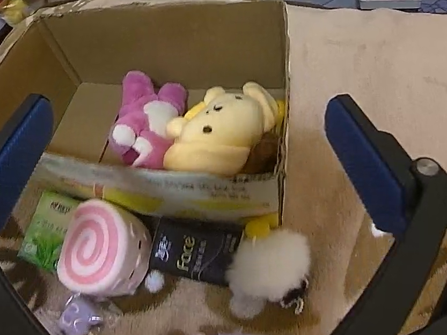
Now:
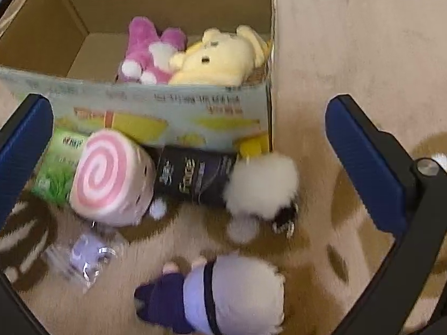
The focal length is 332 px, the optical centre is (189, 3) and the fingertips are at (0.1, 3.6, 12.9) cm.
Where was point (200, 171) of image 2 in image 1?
[200, 249]
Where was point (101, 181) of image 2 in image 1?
[90, 257]
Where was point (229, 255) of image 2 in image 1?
[232, 333]
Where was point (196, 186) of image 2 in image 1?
[195, 264]
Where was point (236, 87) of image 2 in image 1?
[242, 177]
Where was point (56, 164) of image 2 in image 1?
[43, 230]
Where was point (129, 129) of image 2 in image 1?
[121, 200]
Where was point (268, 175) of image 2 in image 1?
[276, 257]
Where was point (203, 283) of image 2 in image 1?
out of view
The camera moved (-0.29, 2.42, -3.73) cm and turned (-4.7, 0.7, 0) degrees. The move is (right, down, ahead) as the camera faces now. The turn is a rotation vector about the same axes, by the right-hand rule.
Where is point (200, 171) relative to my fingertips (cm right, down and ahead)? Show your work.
In image 1: (200, 249)
Lens distortion: too large to triangulate
Depth by eye ~ 23.5 cm
Right of the camera ~ 0.8 cm
Down from the camera ~ 13.1 cm
Offset = (right, down, depth) - fingertips = (0.8, 13.1, 23.5) - (0.1, 3.6, 12.9) = (0.7, 9.5, 10.6) cm
Between the fingers? no
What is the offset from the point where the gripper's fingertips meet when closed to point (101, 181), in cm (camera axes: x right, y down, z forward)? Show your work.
In image 1: (90, 257)
Lens distortion: too large to triangulate
Depth by eye ~ 22.4 cm
Right of the camera ~ -6.9 cm
Down from the camera ~ 13.9 cm
Offset = (right, down, depth) - fingertips = (-6.9, 13.9, 22.4) - (0.1, 3.6, 12.9) = (-7.0, 10.3, 9.5) cm
Between the fingers? no
